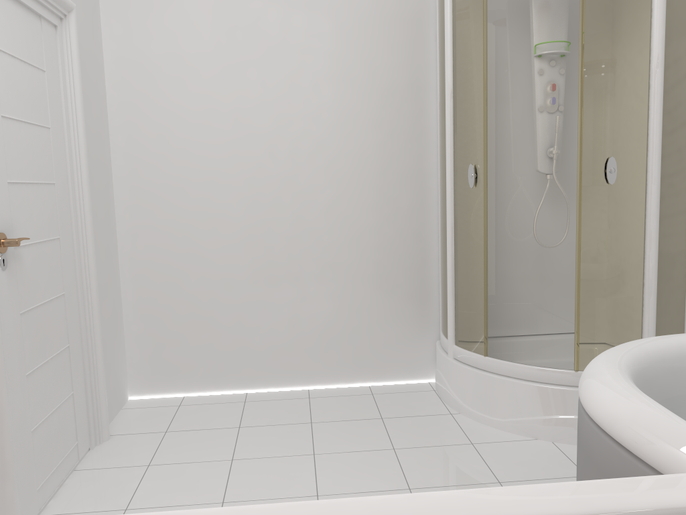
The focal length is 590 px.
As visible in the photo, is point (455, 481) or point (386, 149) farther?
point (386, 149)

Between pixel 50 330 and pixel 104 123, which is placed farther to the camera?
pixel 104 123

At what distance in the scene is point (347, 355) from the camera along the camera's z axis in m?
3.25

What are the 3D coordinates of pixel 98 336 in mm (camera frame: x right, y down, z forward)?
(-1064, 342, 2582)

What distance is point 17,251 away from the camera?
196 centimetres

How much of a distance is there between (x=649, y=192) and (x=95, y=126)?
2443 mm

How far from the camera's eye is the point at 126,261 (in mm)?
3092

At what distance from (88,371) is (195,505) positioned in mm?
827

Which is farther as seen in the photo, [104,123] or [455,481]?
[104,123]

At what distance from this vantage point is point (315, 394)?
3156mm

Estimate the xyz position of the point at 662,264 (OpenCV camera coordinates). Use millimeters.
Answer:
(1284, 28, 2390)

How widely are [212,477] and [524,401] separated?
4.36 feet

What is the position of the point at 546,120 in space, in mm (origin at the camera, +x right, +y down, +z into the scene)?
(1022, -686, 2976)

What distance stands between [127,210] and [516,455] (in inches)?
86.1

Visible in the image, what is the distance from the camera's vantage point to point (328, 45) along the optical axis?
10.0 feet

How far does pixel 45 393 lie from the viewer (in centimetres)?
213

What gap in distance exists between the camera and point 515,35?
311 cm

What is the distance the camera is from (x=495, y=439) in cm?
254

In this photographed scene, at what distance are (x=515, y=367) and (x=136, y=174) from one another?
2.07 metres

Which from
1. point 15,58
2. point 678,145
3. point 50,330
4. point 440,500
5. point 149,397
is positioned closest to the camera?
point 440,500

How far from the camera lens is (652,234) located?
2.34 m

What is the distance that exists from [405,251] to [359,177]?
47 cm

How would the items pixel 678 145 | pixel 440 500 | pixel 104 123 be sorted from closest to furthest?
1. pixel 440 500
2. pixel 678 145
3. pixel 104 123
